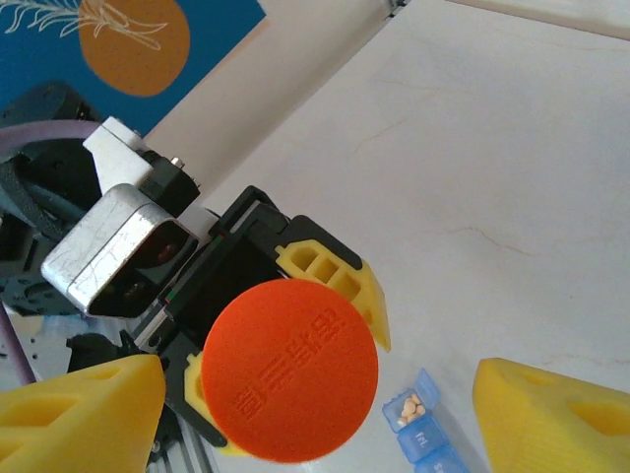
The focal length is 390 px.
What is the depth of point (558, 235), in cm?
39.3
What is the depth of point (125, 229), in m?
0.124
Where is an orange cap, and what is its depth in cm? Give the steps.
Position in the image: (289, 362)
Edges: (203, 353), (376, 388)
Span in the image = sqrt((376 - 203)^2 + (388 - 353)^2) = 177 px
True span: about 4.7 cm
Depth = focal length * true span / span in the image = 390 * 4.7 / 177 = 10.4 cm
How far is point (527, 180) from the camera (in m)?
0.436
